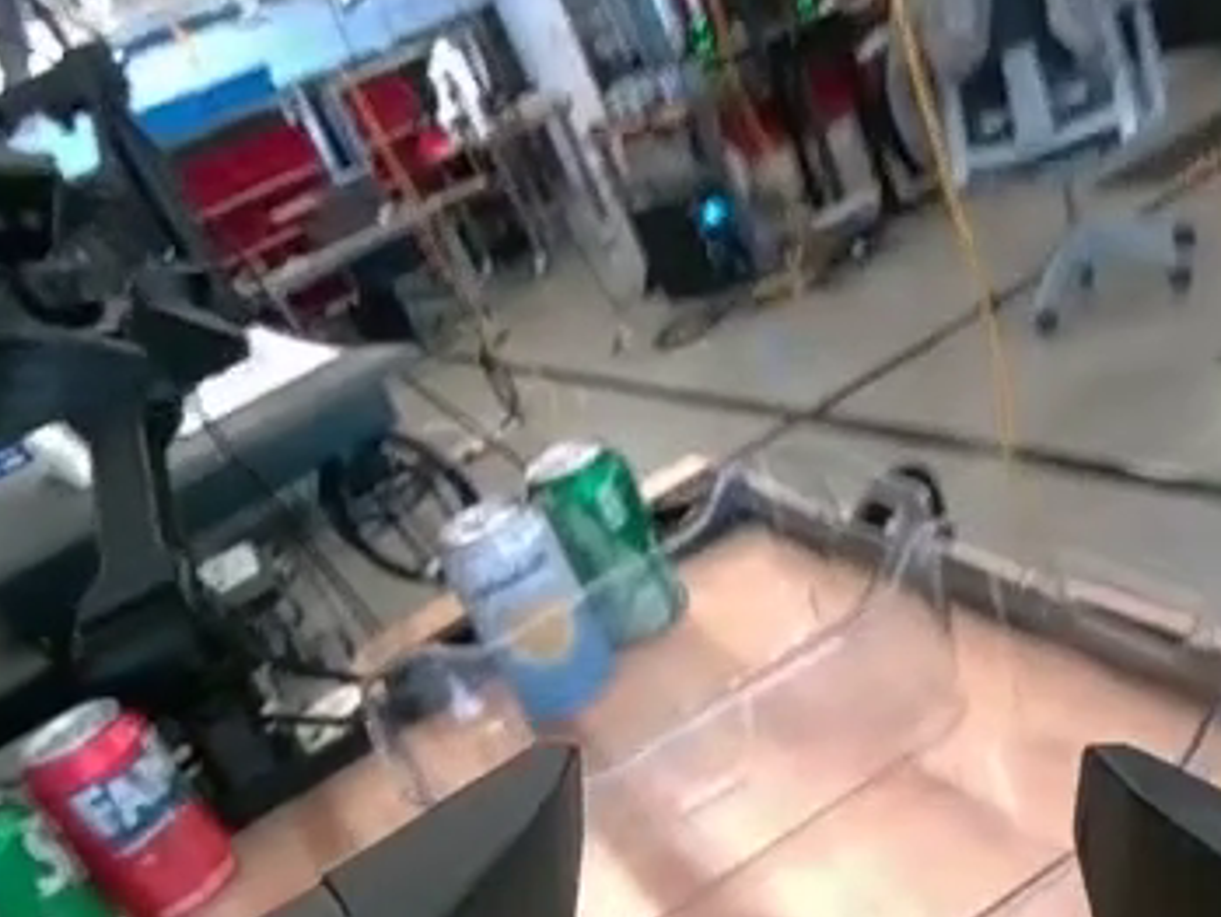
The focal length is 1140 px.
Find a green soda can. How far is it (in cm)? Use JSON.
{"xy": [586, 491], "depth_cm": 66.8}
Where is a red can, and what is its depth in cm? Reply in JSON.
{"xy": [113, 789], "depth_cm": 58.7}
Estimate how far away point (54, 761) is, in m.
0.58
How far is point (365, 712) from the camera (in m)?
0.73
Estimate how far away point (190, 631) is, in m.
0.65
